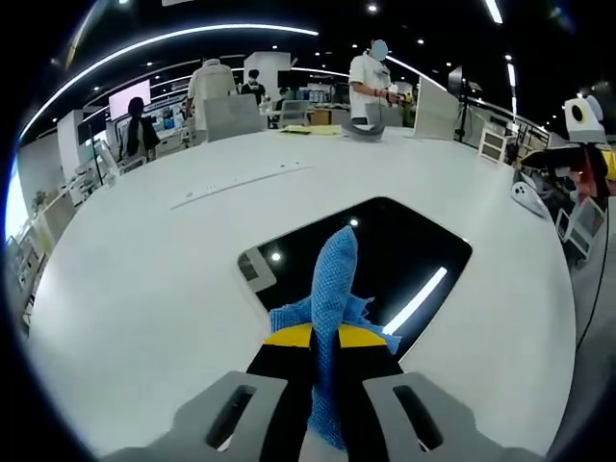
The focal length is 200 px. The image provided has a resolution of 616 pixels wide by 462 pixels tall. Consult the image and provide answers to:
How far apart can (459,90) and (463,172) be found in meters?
1.52

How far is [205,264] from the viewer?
0.18 meters

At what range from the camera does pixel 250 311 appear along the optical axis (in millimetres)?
144

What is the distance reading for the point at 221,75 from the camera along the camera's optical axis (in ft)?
4.40

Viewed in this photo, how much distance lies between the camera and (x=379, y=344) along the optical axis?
80mm

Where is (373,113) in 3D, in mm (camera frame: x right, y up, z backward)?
(407, 911, -1277)

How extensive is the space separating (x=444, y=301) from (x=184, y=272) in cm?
24.4

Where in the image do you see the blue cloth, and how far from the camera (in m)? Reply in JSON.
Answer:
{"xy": [330, 289], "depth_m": 0.112}

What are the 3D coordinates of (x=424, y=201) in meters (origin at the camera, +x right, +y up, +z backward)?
(0.173, 0.056, -0.298)

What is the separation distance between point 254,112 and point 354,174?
1.42 m

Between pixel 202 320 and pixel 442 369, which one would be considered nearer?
pixel 442 369

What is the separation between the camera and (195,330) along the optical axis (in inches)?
4.87

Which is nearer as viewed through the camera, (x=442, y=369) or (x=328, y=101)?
(x=442, y=369)

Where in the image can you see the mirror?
(385, 260)

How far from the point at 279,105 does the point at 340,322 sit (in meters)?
4.47

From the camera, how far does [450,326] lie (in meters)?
0.13

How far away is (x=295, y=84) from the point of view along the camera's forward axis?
10.284ft

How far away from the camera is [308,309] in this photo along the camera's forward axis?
11.5 cm

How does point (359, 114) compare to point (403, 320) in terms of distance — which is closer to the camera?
point (403, 320)
